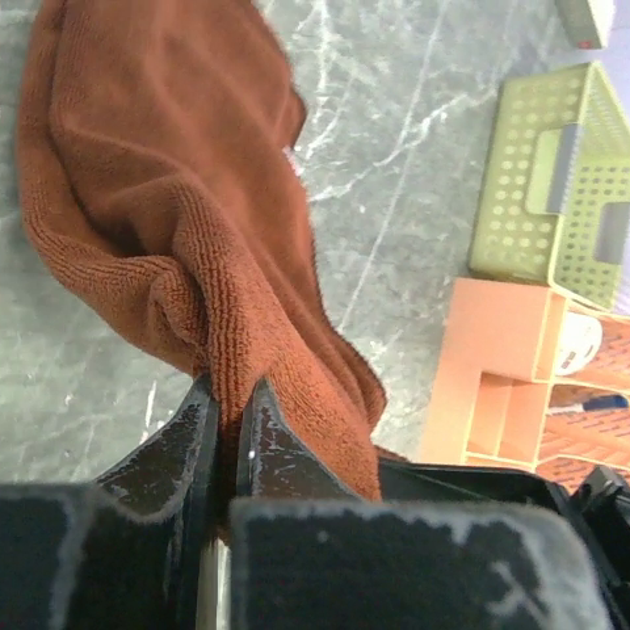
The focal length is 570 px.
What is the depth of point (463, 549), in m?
0.032
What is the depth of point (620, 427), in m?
0.703
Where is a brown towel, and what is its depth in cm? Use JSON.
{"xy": [164, 112], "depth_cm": 24.2}
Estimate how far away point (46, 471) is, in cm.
25.8
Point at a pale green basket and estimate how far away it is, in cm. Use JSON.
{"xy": [567, 156], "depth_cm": 49.5}
